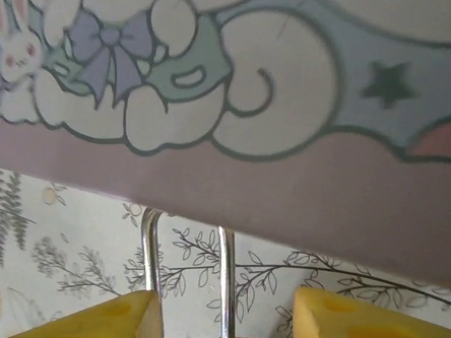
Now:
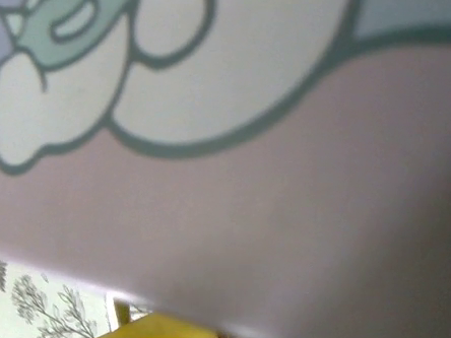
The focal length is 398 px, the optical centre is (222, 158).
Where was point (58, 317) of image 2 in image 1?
[78, 272]
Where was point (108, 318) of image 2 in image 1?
[126, 274]
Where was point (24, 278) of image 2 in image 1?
[45, 239]
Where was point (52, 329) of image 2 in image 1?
[72, 283]
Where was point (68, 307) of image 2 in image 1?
[88, 264]
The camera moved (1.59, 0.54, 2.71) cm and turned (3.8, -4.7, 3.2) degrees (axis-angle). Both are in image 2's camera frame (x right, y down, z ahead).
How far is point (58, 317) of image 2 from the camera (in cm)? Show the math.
Same point in image 1: (78, 272)
Lens distortion: small
Without the rotation = (78, 272) rotated by (-3.8, 4.7, -3.2) degrees = (118, 305)
Disparity in x = 118 − 58 = 60 px
Pixels from centre = 118 − 222 = -104 px
Depth = (focal length × move right − pixels from centre × move ahead) ÷ disparity = (398 × 1.59 − (-104) × 2.71) ÷ 60 = (632.82 − (-281.84)) ÷ 60 = 914.66 ÷ 60 = 15.2 cm
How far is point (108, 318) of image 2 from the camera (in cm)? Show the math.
Same point in image 1: (126, 274)
Lens distortion: small
Without the rotation = (126, 274) rotated by (-3.8, 4.7, -3.2) degrees = (166, 306)
Disparity in x = 166 − 108 = 58 px
Pixels from centre = 166 − 222 = -56 px
Depth = (focal length × move right − pixels from centre × move ahead) ÷ disparity = (398 × 1.59 − (-56) × 2.71) ÷ 58 = (632.82 − (-151.76)) ÷ 58 = 784.58 ÷ 58 = 13.5 cm
